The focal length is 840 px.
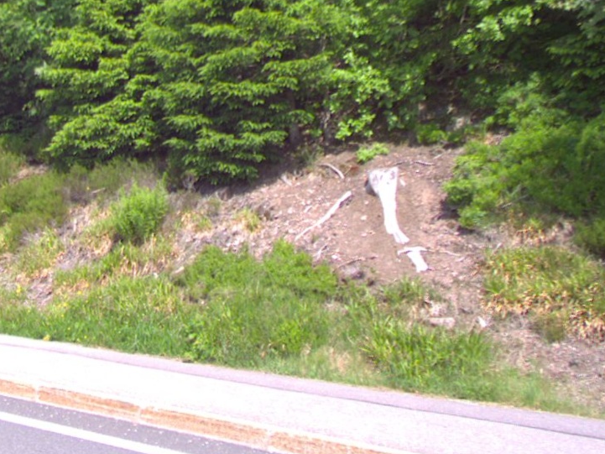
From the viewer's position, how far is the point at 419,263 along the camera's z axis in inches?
361

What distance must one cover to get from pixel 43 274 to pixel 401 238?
4.51 m

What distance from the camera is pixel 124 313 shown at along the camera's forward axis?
921 cm

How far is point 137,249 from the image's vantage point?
33.5 feet

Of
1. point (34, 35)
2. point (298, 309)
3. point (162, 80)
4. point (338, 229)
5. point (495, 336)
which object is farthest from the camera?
point (34, 35)

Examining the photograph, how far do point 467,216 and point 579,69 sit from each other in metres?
2.37

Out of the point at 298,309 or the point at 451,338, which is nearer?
the point at 451,338

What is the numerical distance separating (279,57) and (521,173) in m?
3.32

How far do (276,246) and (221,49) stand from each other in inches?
116

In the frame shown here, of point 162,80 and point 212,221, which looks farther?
point 162,80

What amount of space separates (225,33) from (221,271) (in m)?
3.07

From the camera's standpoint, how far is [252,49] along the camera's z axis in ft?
34.0

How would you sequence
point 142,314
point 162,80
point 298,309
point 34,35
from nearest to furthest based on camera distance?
1. point 298,309
2. point 142,314
3. point 162,80
4. point 34,35

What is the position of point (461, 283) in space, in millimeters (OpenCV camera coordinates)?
(1472, 520, 8789)

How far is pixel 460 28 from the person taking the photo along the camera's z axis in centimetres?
1157

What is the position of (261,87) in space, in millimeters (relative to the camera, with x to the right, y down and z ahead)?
(-514, -1688, 10585)

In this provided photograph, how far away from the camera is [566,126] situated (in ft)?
34.3

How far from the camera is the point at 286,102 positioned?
36.1ft

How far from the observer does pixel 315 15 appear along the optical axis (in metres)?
10.7

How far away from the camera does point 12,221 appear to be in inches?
442

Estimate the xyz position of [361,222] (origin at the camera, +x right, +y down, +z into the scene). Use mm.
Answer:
(625, -55, 10025)

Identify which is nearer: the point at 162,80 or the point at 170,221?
the point at 170,221

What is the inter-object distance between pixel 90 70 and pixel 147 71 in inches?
36.9
